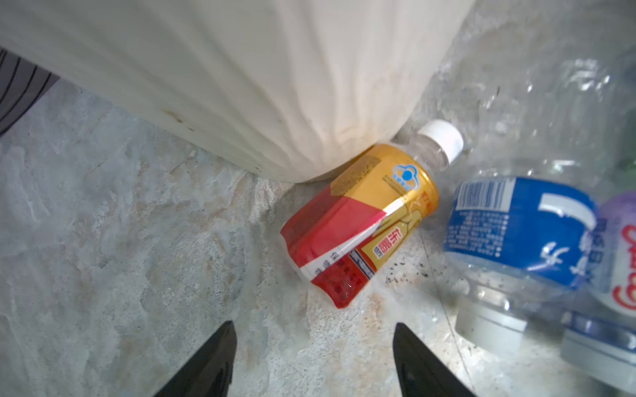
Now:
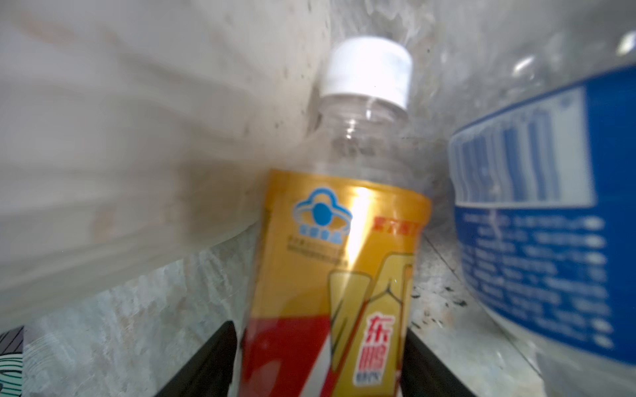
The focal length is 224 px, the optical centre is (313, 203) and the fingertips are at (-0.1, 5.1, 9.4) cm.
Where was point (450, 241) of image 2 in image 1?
[431, 239]
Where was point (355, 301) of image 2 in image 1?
[396, 216]
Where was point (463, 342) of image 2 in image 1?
[418, 297]
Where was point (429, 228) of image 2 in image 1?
[424, 229]
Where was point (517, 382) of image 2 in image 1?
[437, 326]
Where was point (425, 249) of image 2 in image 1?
[418, 239]
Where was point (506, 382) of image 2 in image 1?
[431, 325]
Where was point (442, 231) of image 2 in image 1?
[429, 234]
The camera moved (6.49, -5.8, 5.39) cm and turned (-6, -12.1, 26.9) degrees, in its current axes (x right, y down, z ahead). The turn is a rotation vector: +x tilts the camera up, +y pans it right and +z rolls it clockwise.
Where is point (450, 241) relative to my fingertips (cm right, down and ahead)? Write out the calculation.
Match in image 1: (431, 239)
Lens distortion: small
Without the rotation = (431, 239) rotated by (6, 12.1, -26.9) degrees = (497, 142)
Disparity in y = 142 − 241 = -99 px
Pixels from centre = 142 − 203 = -61 px
Depth = (focal length × move down − pixels from centre × move ahead) / disparity = (224 × (-5.8) − (-61) × 5.39) / (-99) = (-1299.2 − (-328.79)) / (-99) = -970.41 / (-99) = 9.8 cm
Right of the camera ≈ 6.0 cm
Down from the camera ≈ 1.5 cm
From the fingertips = (right, down, depth) − fingertips = (6.0, 1.5, 9.8) − (-0.1, 5.1, 9.4) = (6.1, -3.6, 0.4) cm
Would the fingertips close on that exact spot? no
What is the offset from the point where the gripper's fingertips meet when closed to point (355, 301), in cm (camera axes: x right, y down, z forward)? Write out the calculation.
Match in image 1: (396, 216)
Lens distortion: small
Without the rotation = (396, 216) rotated by (6, 12.1, -26.9) degrees = (445, 138)
Disparity in y = 138 − 301 = -163 px
Pixels from centre = 138 − 203 = -65 px
Depth = (focal length × move down − pixels from centre × move ahead) / disparity = (224 × (-5.8) − (-65) × 5.39) / (-163) = (-1299.2 − (-350.35)) / (-163) = -948.85 / (-163) = 5.8 cm
Right of the camera ≈ 1.1 cm
Down from the camera ≈ 2.4 cm
From the fingertips = (right, down, depth) − fingertips = (1.1, 2.4, 5.8) − (-0.1, 5.1, 9.4) = (1.2, -2.7, -3.6) cm
Would the fingertips close on that exact spot? no
